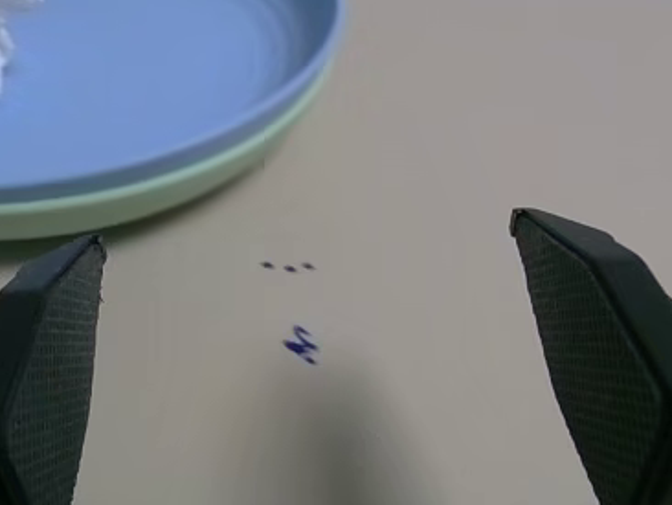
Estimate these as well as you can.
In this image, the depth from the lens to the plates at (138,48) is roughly 10 inches.
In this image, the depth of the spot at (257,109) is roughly 7 inches.
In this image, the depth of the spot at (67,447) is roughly 4 inches.
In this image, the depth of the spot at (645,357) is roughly 4 inches.
